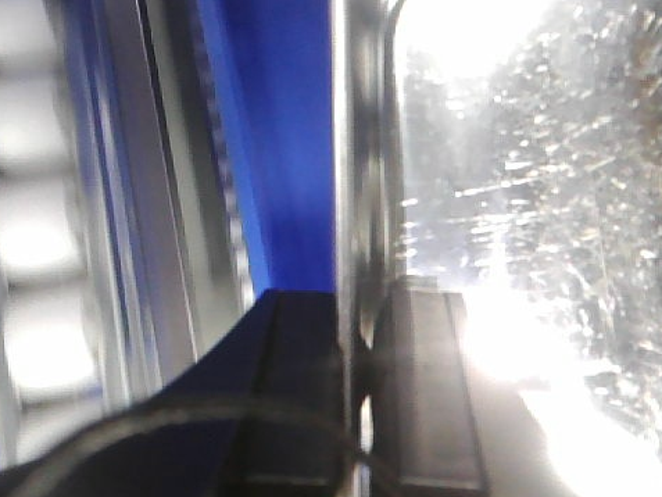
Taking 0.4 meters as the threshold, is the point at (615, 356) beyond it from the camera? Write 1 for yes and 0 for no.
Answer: 0
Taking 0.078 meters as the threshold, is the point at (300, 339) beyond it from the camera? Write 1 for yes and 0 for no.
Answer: 1
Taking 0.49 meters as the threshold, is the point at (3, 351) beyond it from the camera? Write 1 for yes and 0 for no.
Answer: 0
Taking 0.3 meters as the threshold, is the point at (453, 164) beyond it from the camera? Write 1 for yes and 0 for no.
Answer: 0
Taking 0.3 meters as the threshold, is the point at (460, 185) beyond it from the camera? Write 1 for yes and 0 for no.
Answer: 0
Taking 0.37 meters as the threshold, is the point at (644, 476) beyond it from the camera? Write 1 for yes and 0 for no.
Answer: 0
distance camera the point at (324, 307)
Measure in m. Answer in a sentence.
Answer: From where the picture was taken, the point at (324, 307) is about 0.117 meters away.
